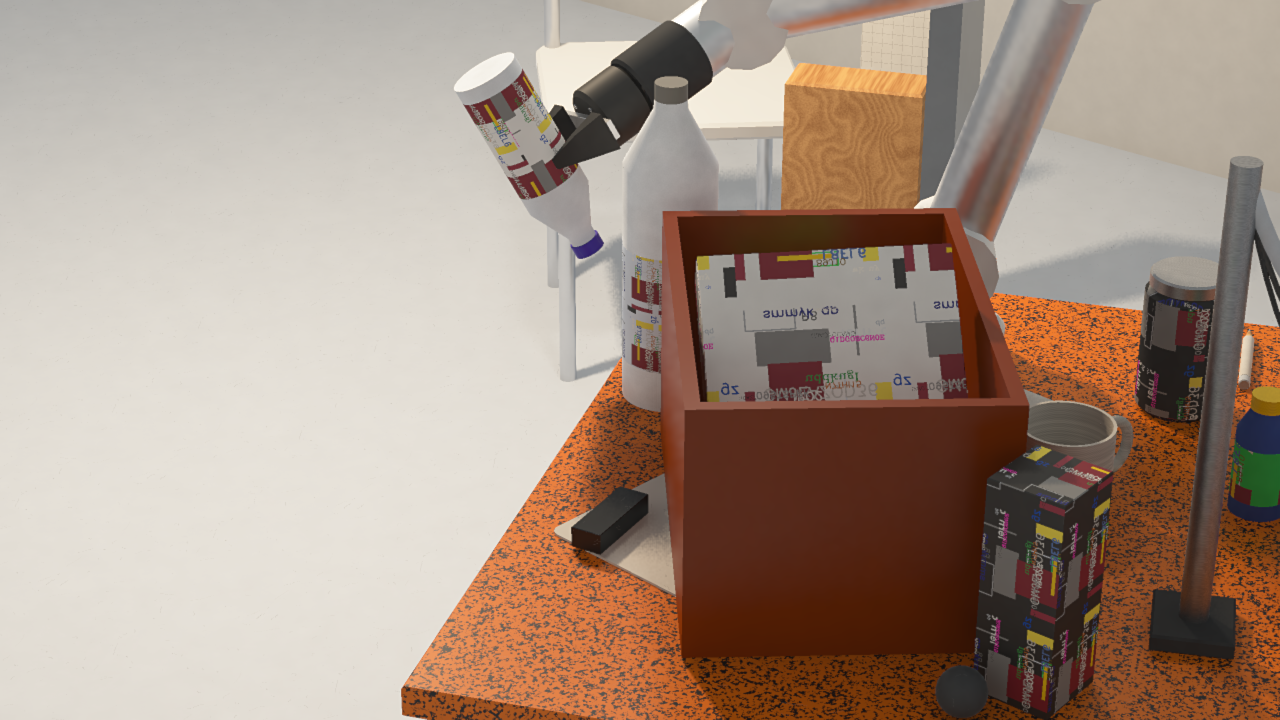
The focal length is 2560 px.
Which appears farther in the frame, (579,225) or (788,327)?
(579,225)

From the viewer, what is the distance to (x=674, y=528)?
6.916 feet

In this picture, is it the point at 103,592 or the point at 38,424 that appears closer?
the point at 103,592

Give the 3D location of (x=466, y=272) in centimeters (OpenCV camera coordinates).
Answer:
(-32.0, -16.2, 473.5)

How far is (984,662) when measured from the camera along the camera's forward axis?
6.446ft

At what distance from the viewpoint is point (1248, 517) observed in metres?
2.219

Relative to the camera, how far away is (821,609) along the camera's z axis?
6.572ft

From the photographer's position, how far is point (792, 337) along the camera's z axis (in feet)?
6.715

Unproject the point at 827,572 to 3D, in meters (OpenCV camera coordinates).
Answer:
(0.145, 0.165, 1.988)

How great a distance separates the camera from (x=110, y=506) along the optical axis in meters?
3.950

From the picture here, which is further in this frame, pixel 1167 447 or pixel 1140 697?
pixel 1167 447

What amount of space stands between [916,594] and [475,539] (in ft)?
6.309

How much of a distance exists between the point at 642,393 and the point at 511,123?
0.280m

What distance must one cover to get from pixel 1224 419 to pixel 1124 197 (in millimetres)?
3170

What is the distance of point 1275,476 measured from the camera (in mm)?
2199

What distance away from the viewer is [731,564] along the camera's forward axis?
1982mm

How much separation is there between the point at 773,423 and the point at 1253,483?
511 mm
